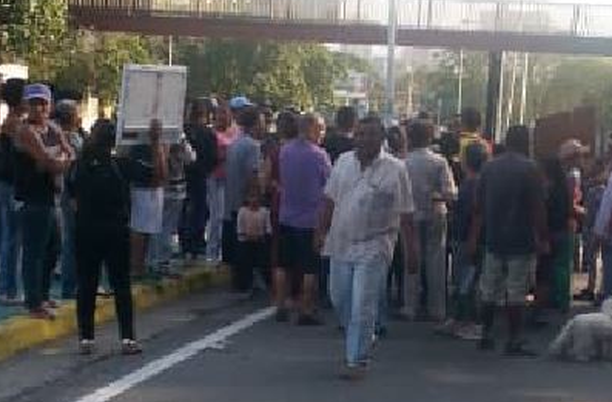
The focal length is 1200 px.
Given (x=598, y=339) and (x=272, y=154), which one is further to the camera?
(x=272, y=154)

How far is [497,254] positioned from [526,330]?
182 cm

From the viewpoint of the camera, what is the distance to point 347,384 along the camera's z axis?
316 inches

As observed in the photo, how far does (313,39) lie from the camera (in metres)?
38.5

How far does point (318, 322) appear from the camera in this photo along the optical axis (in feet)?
33.8

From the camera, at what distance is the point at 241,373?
8.25m

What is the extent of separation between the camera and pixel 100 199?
26.5 feet

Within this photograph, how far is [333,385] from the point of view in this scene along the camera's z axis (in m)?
7.96

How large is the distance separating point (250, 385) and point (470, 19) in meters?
32.0

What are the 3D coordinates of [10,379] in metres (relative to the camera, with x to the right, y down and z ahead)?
(-1.87, 1.13, 7.66)

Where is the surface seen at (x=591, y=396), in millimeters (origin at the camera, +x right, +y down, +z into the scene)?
(1916, 1315, 8006)

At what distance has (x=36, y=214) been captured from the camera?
28.7ft

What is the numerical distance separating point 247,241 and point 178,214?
1.17 m

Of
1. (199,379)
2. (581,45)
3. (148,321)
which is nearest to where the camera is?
(199,379)

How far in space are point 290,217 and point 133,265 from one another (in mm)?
2000

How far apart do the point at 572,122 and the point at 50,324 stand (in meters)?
6.32

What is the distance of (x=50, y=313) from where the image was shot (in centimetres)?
902

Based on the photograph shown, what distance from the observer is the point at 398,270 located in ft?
37.4

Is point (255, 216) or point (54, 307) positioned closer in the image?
point (54, 307)

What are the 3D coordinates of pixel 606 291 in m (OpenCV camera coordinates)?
(2.68, 0.81, 10.62)

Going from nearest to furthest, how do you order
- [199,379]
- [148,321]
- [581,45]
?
[199,379] < [148,321] < [581,45]

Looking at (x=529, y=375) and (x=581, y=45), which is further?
(x=581, y=45)

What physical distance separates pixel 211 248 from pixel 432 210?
3.48 meters
